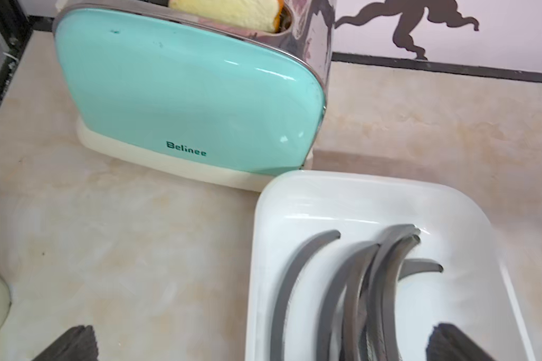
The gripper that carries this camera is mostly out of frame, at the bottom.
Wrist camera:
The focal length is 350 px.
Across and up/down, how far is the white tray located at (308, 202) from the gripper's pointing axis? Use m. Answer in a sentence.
The in-plane displacement from the gripper axis to the white tray located at (308, 202) amounts to 0.056 meters right and 0.138 meters down.
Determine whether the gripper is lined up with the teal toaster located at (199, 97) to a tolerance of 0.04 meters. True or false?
False.
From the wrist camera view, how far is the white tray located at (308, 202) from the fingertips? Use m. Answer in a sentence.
The straight-line distance between the gripper tips and the white tray is 0.297 meters.
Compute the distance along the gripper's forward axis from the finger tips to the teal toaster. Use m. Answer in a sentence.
The teal toaster lies ahead of the gripper tips, along the gripper axis, by 0.222 meters.
